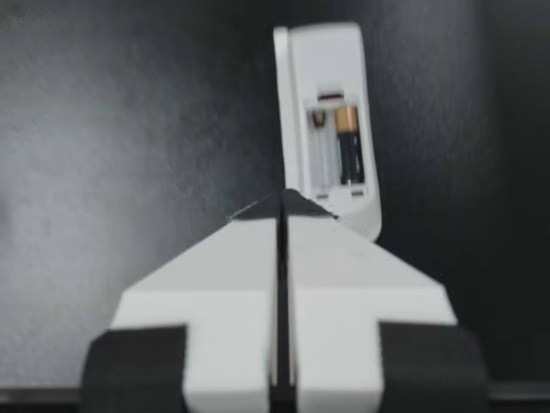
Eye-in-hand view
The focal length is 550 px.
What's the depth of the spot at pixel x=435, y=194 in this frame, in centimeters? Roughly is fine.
33 centimeters.

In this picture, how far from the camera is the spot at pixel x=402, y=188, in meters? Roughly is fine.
0.33 meters.

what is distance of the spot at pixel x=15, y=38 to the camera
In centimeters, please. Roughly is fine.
38 centimeters.

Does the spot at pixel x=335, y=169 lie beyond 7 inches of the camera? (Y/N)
Y.

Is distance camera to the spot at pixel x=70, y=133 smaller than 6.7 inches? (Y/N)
N.

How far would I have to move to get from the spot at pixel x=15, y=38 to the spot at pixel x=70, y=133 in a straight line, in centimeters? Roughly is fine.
8 centimeters.

